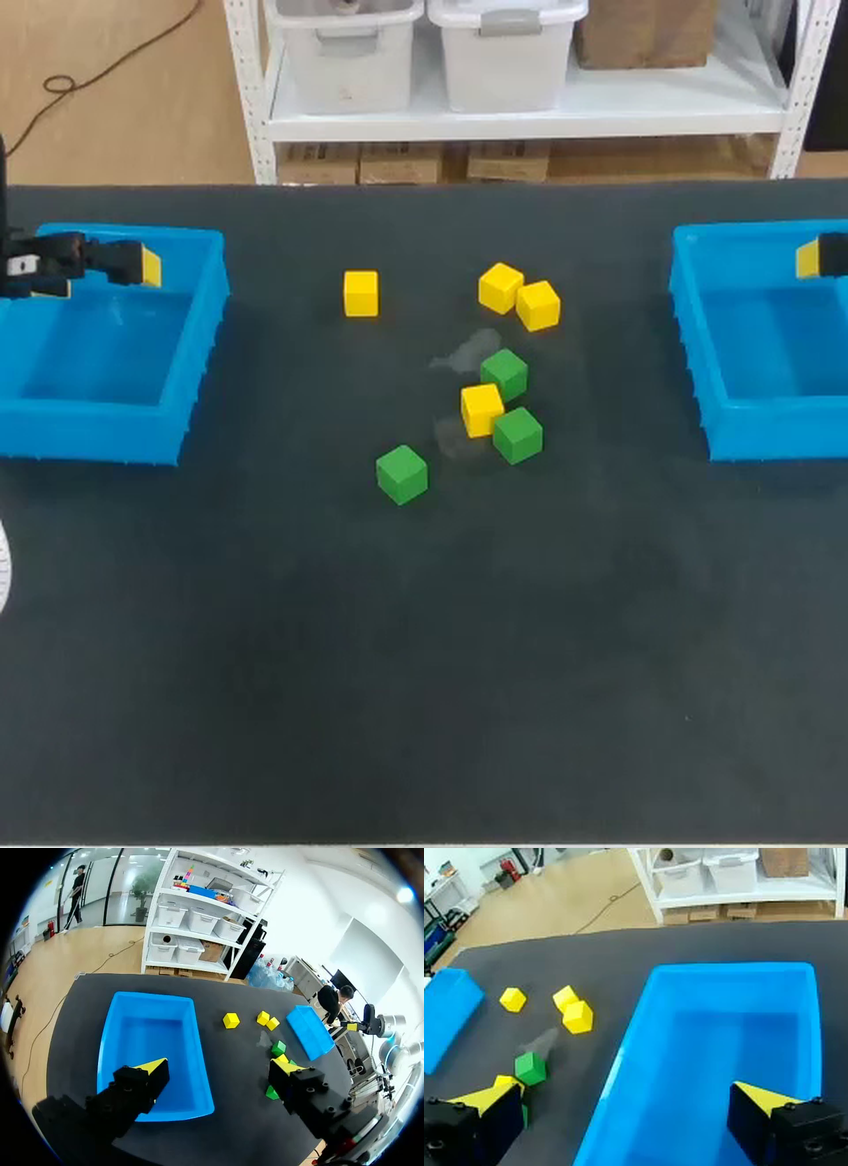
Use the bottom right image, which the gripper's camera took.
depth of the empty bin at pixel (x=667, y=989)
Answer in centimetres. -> Roughly 32cm
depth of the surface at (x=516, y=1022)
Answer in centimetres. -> Roughly 46cm
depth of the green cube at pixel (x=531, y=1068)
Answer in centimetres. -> Roughly 34cm
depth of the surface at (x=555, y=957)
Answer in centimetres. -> Roughly 55cm
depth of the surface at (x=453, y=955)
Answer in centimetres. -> Roughly 289cm
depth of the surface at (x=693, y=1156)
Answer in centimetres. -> Roughly 24cm
